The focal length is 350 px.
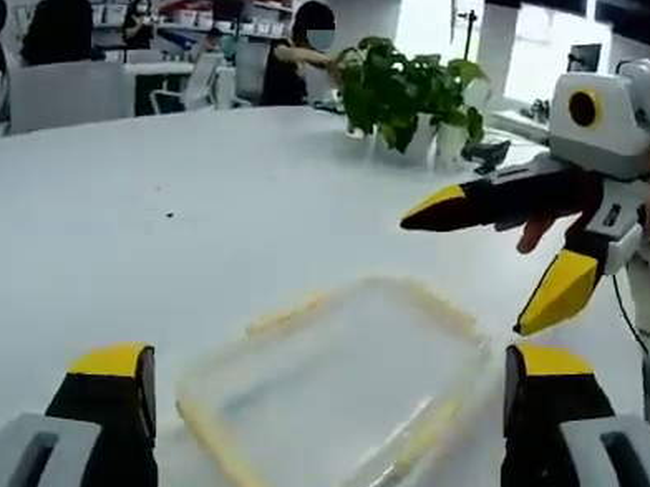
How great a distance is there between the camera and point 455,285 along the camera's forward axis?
391 mm

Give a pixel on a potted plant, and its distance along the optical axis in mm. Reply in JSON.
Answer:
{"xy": [407, 91], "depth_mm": 671}

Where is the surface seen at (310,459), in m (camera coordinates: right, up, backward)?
(-0.011, -0.142, -0.197)

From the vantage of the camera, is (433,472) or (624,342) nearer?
(433,472)

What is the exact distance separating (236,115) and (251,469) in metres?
1.025

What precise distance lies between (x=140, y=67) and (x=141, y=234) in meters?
2.849

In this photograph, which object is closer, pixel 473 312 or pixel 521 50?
pixel 473 312

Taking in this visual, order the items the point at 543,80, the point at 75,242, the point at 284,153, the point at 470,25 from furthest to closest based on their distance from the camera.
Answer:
1. the point at 543,80
2. the point at 470,25
3. the point at 284,153
4. the point at 75,242

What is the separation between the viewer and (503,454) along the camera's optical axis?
0.654 ft

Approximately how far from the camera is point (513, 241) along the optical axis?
50.9 cm

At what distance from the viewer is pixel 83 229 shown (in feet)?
1.200

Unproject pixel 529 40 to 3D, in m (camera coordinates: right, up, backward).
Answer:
(3.304, 3.138, -4.222)

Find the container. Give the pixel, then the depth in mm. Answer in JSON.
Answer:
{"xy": [334, 406], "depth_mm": 237}

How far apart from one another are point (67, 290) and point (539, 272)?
1.883 ft

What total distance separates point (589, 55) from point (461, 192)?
320.6cm

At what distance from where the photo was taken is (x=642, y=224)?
0.480 feet

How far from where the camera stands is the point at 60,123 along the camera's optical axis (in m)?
0.921

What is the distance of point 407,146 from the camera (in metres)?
0.769

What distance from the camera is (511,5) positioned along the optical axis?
4161 mm

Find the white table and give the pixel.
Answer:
(40, 257)
